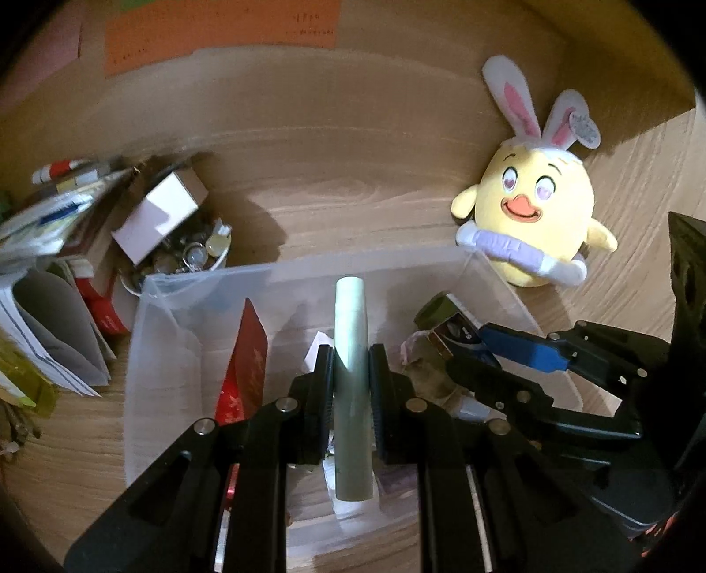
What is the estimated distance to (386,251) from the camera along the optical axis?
0.189 m

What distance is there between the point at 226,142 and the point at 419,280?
0.211m

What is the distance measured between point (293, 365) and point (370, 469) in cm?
11.9

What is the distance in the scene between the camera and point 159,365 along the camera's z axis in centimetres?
12.7

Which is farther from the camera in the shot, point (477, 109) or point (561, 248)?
point (477, 109)

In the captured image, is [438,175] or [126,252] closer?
[126,252]

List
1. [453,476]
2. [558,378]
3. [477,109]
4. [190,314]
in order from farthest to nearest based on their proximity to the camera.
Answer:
[477,109]
[190,314]
[558,378]
[453,476]

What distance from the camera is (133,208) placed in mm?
139

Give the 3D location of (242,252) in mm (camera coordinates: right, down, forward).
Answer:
(-120, -35, 279)

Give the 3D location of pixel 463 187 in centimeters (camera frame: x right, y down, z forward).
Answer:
(15.2, -13.3, 33.1)

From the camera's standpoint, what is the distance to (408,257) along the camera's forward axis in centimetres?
19.7

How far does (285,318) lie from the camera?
0.681 feet

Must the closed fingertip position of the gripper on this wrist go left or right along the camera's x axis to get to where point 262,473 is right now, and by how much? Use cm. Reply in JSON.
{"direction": "left", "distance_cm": 2.1}

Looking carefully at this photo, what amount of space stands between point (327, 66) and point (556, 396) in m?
0.316

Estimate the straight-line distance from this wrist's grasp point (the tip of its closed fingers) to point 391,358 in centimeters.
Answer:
8.7

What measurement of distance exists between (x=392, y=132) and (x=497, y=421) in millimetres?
270

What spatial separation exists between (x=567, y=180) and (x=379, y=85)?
215 millimetres

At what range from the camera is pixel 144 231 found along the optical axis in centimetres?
15.3

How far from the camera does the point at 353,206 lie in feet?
0.987

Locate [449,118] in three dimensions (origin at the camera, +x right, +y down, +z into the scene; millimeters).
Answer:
(110, -188, 250)

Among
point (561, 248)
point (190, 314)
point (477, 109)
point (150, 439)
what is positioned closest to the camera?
point (150, 439)

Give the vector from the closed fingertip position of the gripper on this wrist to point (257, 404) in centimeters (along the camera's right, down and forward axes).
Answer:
(-5.9, 4.0, 2.0)

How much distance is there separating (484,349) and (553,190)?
0.196 m

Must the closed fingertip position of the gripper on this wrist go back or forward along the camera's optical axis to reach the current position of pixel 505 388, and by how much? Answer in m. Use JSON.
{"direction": "back", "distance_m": 0.026}

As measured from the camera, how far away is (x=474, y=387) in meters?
0.122

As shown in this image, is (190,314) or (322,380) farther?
(190,314)

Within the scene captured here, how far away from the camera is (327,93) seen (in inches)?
7.84
